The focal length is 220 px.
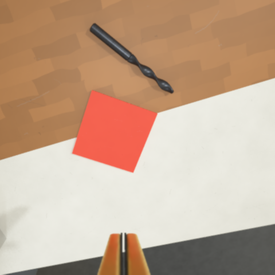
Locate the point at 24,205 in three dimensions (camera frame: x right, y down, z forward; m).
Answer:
(-0.159, 0.096, 0.299)

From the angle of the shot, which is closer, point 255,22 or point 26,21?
point 26,21

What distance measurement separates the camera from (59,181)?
0.29 meters

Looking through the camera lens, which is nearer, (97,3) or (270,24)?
(97,3)

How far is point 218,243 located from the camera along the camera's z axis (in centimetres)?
151.9

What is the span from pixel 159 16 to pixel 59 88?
0.460 ft

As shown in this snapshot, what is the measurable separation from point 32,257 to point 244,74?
39.2cm

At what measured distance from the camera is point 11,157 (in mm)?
277

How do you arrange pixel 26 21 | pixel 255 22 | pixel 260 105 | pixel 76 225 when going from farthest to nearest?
pixel 76 225, pixel 260 105, pixel 255 22, pixel 26 21

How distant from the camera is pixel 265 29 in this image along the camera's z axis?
267 mm

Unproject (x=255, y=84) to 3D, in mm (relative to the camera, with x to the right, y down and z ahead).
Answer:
(145, -65, 286)

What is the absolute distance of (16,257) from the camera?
323mm

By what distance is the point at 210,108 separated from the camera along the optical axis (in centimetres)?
28.8

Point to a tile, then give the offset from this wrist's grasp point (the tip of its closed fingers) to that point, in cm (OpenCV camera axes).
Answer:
[113,132], offset (-2.3, -6.2, 15.6)

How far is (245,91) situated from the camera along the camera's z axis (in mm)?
287

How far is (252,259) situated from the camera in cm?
159.0

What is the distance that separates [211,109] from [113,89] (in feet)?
0.41

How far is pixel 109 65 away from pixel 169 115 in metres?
0.10
